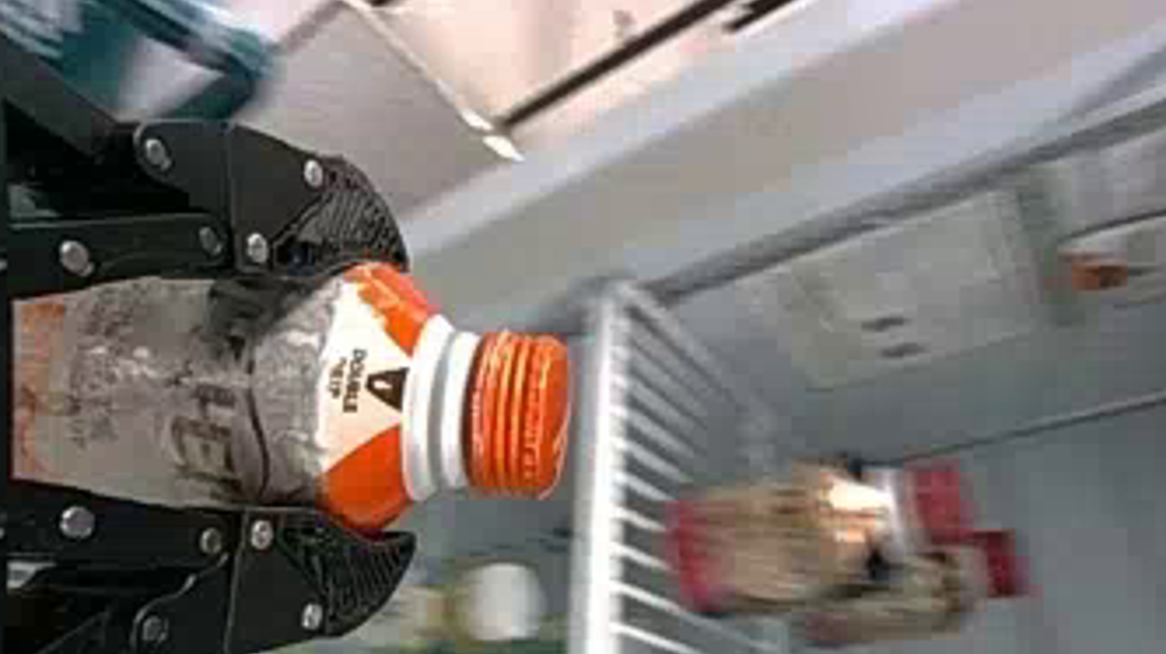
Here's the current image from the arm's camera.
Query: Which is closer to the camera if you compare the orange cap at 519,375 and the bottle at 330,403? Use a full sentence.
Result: Comparing the orange cap at 519,375 and the bottle at 330,403, the smaller distance from the camera belongs to the bottle.
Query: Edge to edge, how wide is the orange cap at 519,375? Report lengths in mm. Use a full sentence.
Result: Edge to edge, the orange cap at 519,375 spans 22 mm.
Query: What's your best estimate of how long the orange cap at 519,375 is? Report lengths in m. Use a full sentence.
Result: The physical length of the orange cap at 519,375 comes to roughly 0.036 m.
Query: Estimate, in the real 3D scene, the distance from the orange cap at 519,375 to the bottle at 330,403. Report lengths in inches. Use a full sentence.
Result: As the crow flies, the orange cap at 519,375 to the bottle at 330,403 is 1.6 in.
